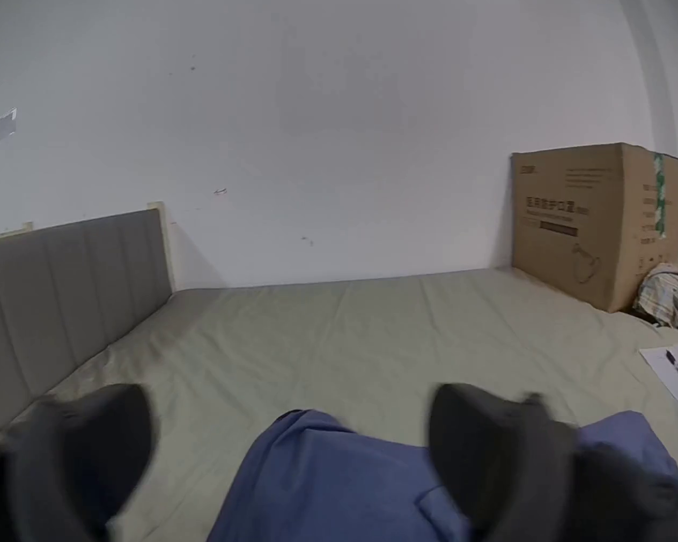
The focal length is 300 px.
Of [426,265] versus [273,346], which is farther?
[426,265]

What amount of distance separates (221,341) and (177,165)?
2.552ft

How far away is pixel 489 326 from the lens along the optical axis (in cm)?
74.2

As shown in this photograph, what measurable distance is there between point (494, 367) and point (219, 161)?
113.1 cm

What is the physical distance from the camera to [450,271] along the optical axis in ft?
4.18

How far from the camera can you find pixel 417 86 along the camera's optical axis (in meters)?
1.05

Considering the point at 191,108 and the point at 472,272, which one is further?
the point at 472,272

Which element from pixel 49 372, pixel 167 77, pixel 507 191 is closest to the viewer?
pixel 49 372

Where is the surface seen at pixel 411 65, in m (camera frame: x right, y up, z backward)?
(0.323, 0.809, -1.025)

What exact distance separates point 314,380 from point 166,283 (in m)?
0.81

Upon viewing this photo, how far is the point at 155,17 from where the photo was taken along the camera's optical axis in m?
0.85

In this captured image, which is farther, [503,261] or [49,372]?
[503,261]

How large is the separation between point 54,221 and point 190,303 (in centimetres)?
94.7

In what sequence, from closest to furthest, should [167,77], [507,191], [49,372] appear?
[49,372] < [167,77] < [507,191]

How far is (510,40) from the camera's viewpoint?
98.9cm

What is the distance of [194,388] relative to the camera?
1.728 feet

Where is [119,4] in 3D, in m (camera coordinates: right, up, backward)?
(-1.004, 1.294, -0.796)

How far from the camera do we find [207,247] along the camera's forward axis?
1.16 m

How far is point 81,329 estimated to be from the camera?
1.874ft

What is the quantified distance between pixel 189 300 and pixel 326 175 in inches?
27.85

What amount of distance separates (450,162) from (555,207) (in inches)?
18.11

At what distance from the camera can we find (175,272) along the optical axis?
117.4cm

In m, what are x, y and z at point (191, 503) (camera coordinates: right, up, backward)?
(-0.170, -0.304, -0.284)
